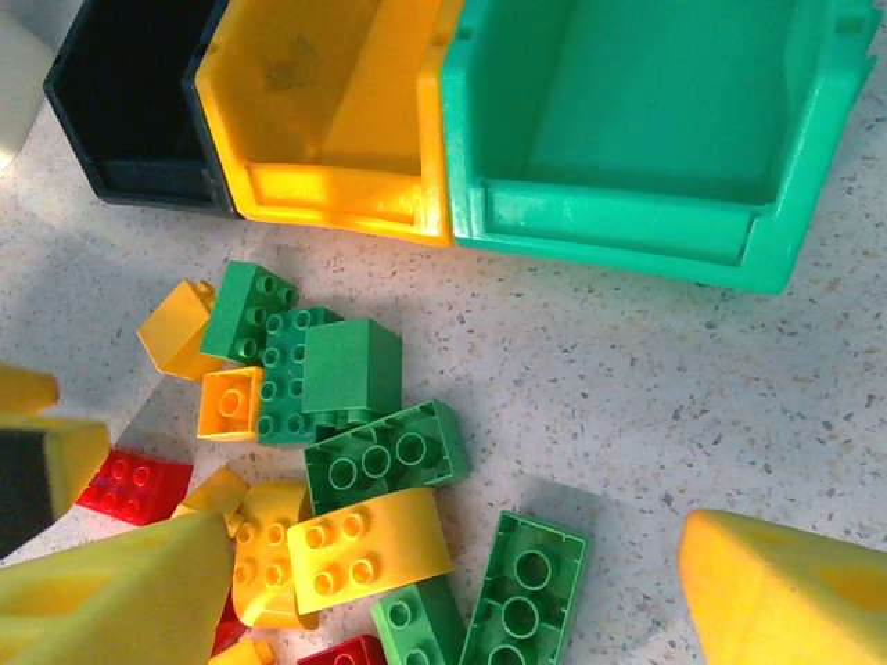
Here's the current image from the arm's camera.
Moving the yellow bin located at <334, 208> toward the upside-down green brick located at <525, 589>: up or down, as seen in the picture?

down

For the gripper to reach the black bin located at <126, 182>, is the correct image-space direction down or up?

up

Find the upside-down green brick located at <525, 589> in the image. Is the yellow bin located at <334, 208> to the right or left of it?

left

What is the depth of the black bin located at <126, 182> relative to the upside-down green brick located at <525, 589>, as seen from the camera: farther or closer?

farther

